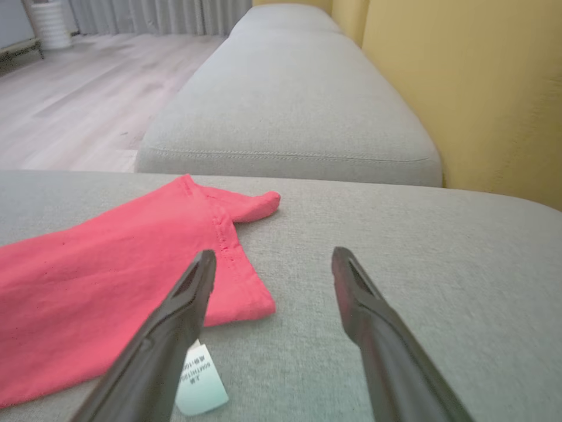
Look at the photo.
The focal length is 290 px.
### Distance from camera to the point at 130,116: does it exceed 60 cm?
Yep

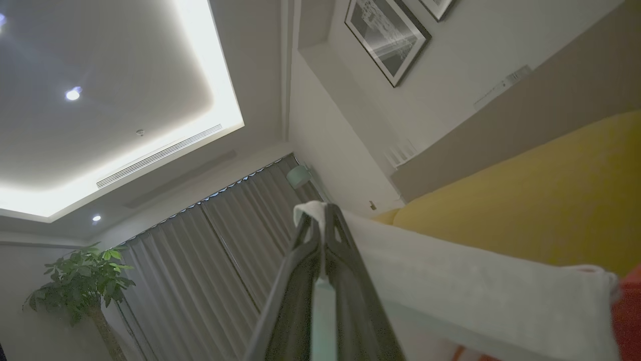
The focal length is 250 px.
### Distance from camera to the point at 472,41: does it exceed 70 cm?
Yep

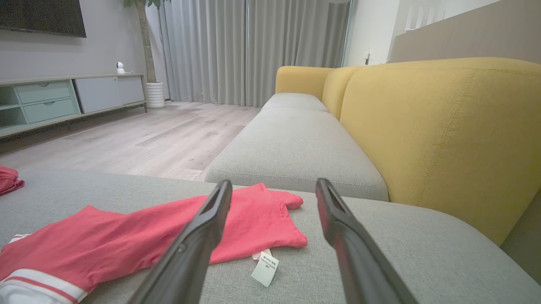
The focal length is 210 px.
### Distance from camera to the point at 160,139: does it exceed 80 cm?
Yep

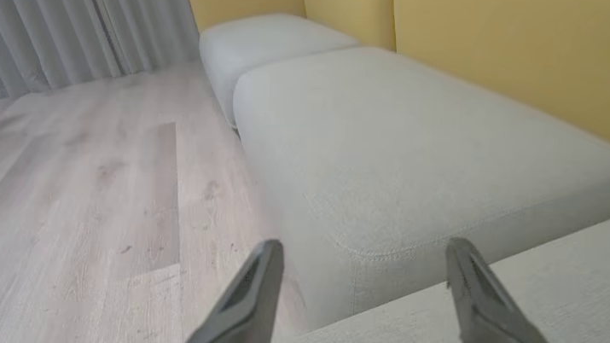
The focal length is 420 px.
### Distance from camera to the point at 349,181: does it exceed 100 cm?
Nope

